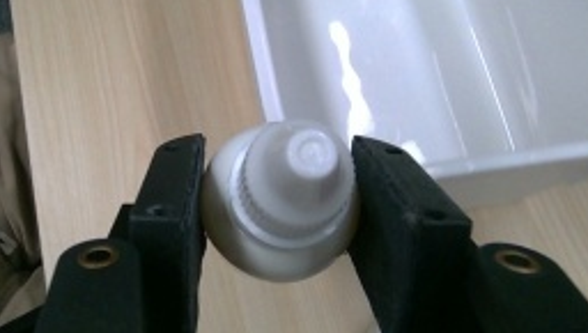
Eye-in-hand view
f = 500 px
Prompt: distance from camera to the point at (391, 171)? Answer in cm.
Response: About 8.9 cm

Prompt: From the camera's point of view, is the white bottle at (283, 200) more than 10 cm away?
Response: No

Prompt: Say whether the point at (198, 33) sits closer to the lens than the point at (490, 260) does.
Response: No

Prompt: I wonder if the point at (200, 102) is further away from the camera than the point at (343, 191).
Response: Yes

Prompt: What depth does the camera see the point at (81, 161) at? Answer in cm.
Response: About 30.1 cm

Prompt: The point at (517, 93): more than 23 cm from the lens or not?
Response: Yes

